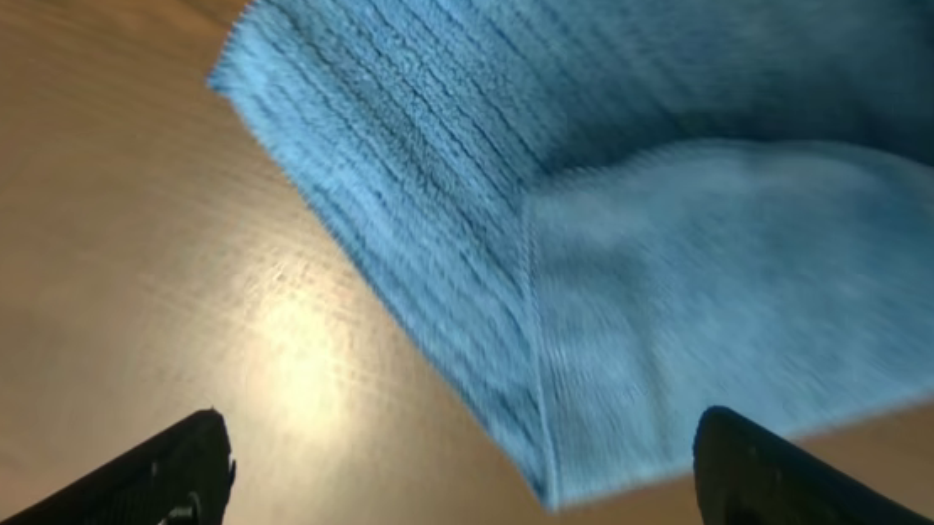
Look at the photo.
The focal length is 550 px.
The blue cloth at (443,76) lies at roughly 16.1 cm from the camera.
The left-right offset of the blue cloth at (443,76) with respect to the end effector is 0.4 cm left.
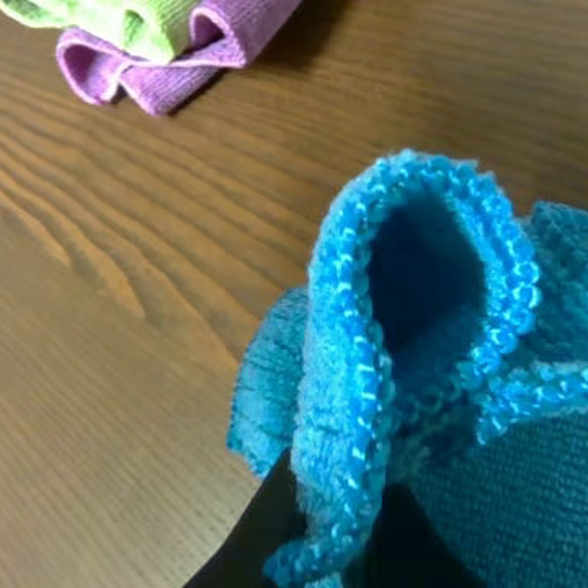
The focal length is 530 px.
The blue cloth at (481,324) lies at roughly 8.6 cm from the camera.
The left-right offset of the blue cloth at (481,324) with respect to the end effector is 2.6 cm right.
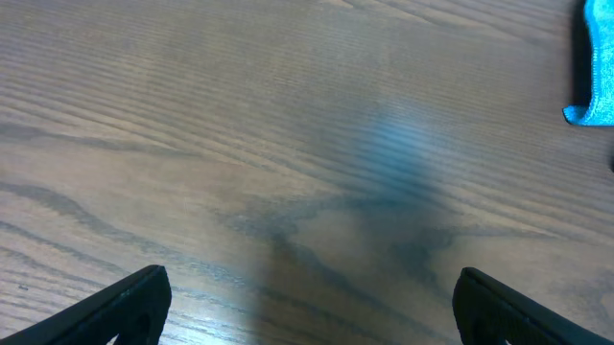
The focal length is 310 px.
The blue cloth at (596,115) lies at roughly 23.4 cm from the camera.
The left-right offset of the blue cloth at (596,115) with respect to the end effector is 21.8 cm right.
